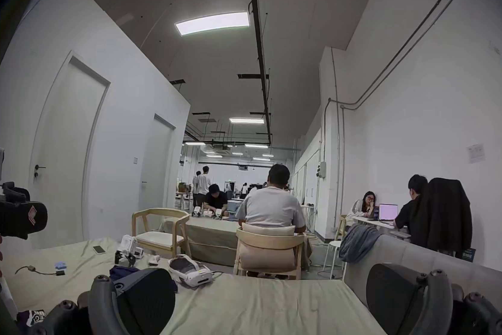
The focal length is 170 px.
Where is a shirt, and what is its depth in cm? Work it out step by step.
Pixel: (270, 207)
Opposite edges: (240, 206), (301, 207)
Apparent span = √((301 - 240)² + (207 - 206)²) = 61 px
Physical span ≈ 51.1 cm
Depth = focal length × physical span / apparent span = 170 × 51.1 / 61 = 142.4 cm
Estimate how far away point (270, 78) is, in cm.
575.0
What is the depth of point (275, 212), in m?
1.291
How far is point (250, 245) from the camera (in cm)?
117.7
